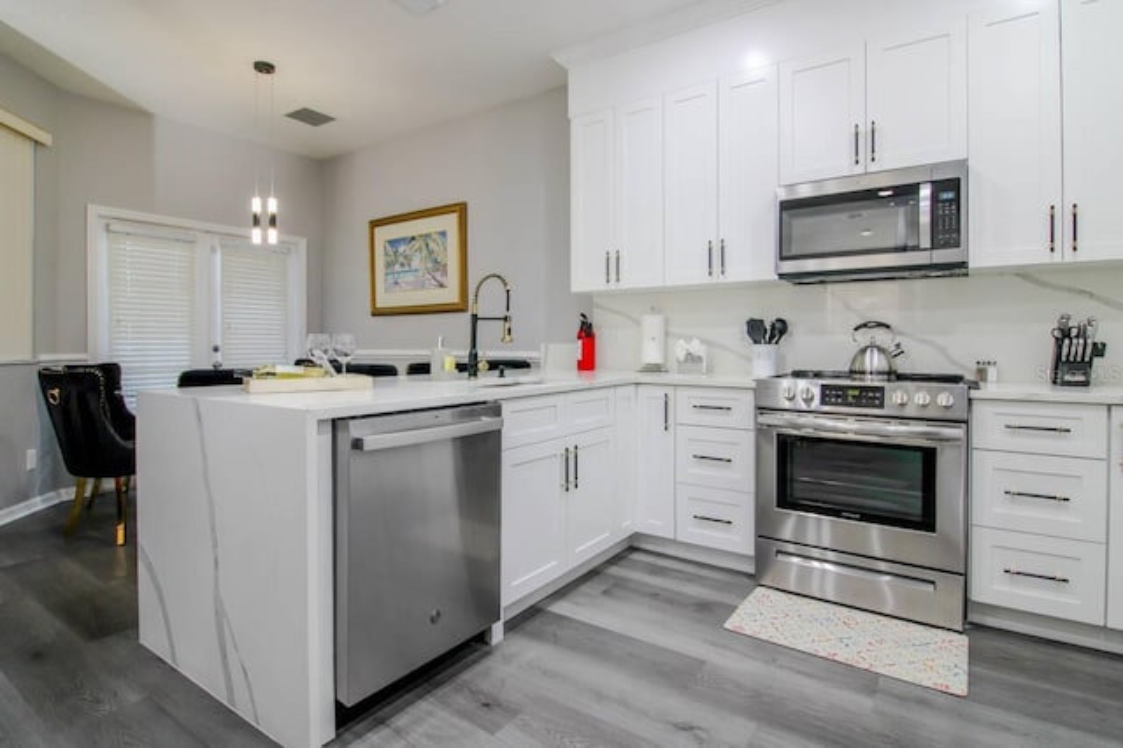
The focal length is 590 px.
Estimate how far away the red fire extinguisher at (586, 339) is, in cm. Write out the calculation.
Edges: (586, 313), (586, 372)
Physical size ≈ 38.3 cm
Apparent size = 372 - 313 = 59 px
Distance from the camera = focal length · physical size / apparent size = 590 · 38.3 / 59 = 383.0 cm
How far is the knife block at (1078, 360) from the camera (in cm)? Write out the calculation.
Edges: (1052, 355), (1104, 355)
Physical size ≈ 21.3 cm
Apparent size = 1104 - 1052 = 52 px
Distance from the camera = focal length · physical size / apparent size = 590 · 21.3 / 52 = 241.7 cm
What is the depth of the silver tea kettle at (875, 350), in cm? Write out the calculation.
Edges: (876, 320), (876, 378)
Physical size ≈ 27.8 cm
Apparent size = 378 - 320 = 58 px
Distance from the camera = focal length · physical size / apparent size = 590 · 27.8 / 58 = 282.8 cm
